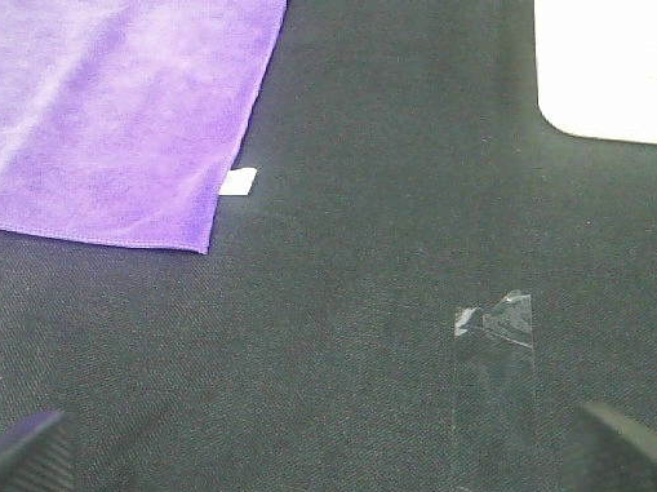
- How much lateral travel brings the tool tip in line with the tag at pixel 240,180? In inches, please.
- I'd say 1.7 in left.
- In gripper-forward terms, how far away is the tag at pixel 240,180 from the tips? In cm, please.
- 34.3 cm ahead.
